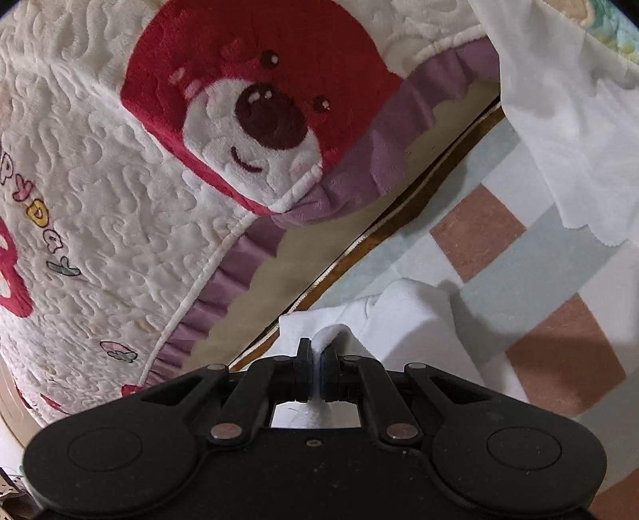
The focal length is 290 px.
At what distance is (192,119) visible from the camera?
165 millimetres

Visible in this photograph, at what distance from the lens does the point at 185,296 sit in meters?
0.338

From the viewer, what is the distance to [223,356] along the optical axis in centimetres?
46.6

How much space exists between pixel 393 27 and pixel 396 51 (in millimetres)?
21

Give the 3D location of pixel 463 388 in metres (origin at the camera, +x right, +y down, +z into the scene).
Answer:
(0.044, 0.032, 0.075)

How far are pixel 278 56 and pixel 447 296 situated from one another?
222 millimetres

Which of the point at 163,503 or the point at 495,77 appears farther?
the point at 495,77

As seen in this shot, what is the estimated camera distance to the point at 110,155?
0.639ft

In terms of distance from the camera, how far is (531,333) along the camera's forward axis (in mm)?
165

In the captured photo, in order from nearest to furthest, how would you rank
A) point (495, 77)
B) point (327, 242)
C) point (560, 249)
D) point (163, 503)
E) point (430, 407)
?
point (163, 503) < point (430, 407) < point (560, 249) < point (495, 77) < point (327, 242)

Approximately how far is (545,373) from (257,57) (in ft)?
0.921

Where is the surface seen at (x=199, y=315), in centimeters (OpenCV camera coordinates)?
(-14.9, 4.8, 36.6)

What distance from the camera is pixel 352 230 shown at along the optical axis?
325 mm

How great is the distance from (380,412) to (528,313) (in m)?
0.174

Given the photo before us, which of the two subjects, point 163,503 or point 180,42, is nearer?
point 163,503

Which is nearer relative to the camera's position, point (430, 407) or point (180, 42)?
point (430, 407)

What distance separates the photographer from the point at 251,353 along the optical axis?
44.6cm

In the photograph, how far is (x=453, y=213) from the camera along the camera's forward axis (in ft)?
0.809

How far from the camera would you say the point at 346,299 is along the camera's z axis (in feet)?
1.066

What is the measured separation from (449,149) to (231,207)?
0.226m

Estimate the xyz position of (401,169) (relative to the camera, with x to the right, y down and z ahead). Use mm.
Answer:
(69, -85, 214)

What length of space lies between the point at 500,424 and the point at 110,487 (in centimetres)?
8.1

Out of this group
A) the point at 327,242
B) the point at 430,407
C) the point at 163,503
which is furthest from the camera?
the point at 327,242
